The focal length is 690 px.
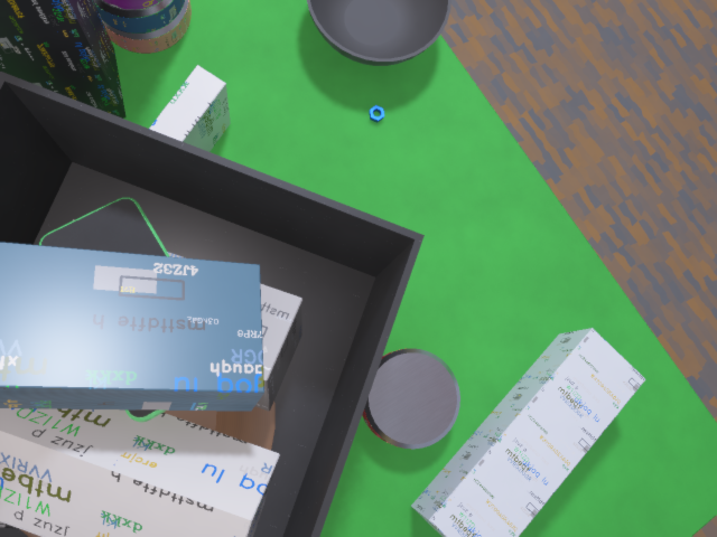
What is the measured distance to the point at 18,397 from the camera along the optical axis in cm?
40.0

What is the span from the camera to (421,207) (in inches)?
25.91

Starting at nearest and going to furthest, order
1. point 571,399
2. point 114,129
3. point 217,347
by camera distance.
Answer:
point 217,347 → point 114,129 → point 571,399

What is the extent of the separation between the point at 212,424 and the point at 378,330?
0.645ft

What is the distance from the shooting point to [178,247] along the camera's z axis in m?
0.617

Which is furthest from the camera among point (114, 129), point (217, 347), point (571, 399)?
point (571, 399)

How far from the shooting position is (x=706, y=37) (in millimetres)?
1482

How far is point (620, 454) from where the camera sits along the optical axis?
0.644m

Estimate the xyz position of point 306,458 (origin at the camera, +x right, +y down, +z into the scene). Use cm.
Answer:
(-4.5, 16.5, 60.2)

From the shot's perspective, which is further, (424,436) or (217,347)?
(424,436)

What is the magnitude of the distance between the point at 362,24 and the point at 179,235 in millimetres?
271

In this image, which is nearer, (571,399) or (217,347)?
(217,347)

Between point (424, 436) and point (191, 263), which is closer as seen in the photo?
point (191, 263)

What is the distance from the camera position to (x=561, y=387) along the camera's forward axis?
57.6cm

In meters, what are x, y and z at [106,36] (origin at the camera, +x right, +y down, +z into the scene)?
(-0.219, -0.202, 0.605)

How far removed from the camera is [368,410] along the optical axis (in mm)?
586

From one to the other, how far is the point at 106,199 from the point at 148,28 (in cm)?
15.3

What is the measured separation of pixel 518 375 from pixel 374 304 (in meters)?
0.172

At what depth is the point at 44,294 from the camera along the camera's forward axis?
1.361 ft

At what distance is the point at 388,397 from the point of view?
0.589m

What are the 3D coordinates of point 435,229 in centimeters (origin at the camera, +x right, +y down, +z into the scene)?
(7.2, -3.6, 65.6)

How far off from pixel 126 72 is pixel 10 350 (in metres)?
0.337

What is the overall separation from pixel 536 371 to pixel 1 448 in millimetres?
425
